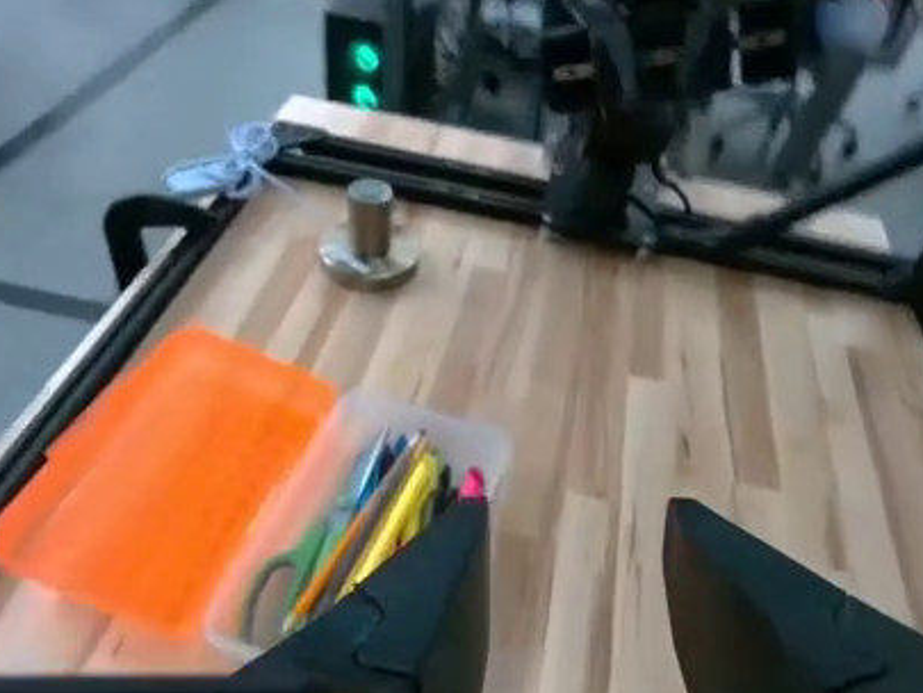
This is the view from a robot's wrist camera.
Project the fingertip-to-yellow highlighter at (406, 507) vector onto the approach axis: how long is it?
35.4cm
I'm aiming for the yellow highlighter at (406, 507): left or right from here?
left
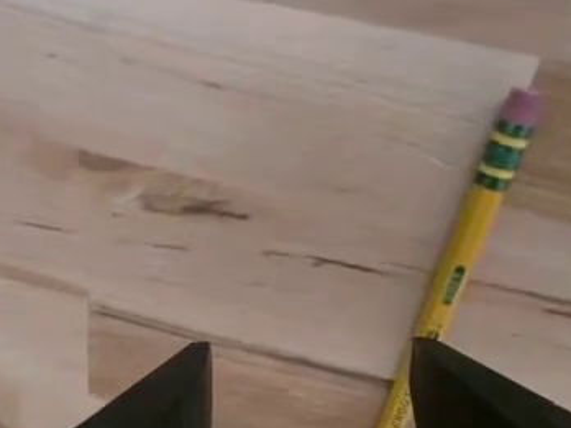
Project the fingertip-to-yellow pencil vector onto the approach axis: how long is it?
1.9cm
I'm aiming for the yellow pencil: left or right from here?
right
